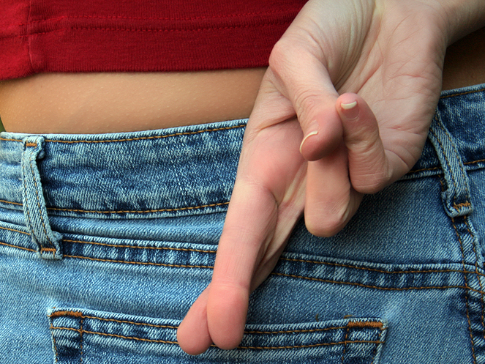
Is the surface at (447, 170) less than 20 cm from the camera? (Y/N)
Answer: N.
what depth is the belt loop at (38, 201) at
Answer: 34.4 cm or so.
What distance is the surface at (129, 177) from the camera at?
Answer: It's about 34.1 cm away.
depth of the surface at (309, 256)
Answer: Estimated at 32.6 cm.
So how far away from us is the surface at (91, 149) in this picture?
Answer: Around 34.3 cm.
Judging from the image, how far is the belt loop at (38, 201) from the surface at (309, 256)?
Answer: I'd say 11.7 cm.
